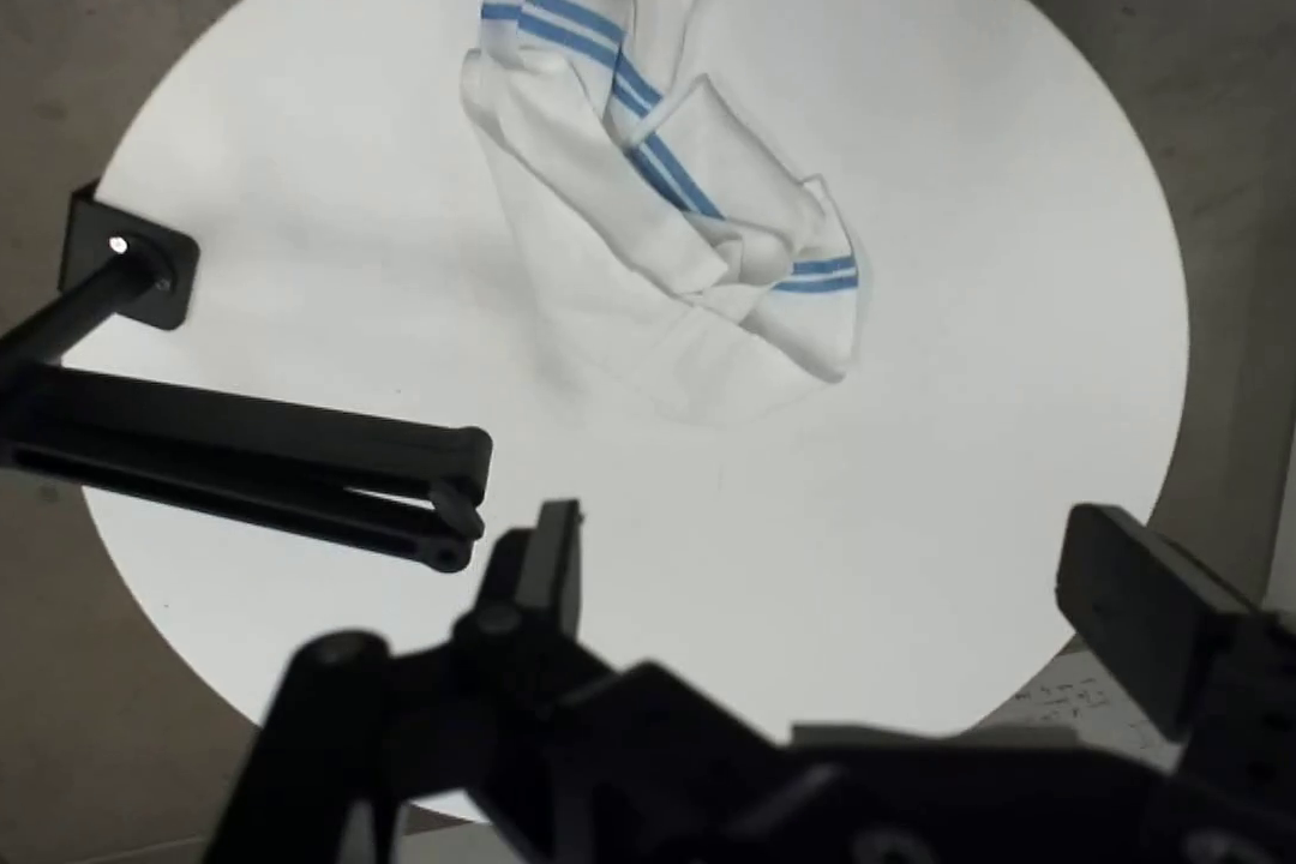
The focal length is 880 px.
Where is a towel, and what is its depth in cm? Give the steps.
Location: (651, 240)
Opposite edges: (518, 244), (775, 149)
Apparent span = √((775 - 518)² + (244 - 149)²) = 274 px
Physical span ≈ 18.3 cm
Distance from the camera = focal length · physical span / apparent span = 880 · 18.3 / 274 = 58.8 cm
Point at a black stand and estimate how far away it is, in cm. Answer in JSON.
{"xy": [160, 414], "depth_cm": 47.1}
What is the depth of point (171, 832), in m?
2.08
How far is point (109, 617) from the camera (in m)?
1.73
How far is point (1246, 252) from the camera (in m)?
1.37
